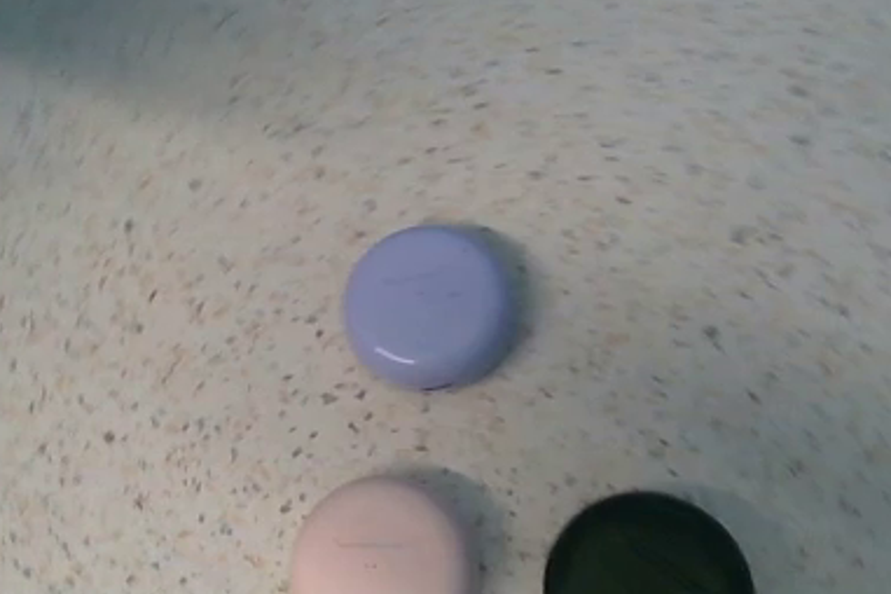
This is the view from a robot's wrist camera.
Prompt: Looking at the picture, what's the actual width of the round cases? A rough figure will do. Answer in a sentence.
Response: It's about 0.05 m across.

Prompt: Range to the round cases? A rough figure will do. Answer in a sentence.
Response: The depth is 0.26 m.

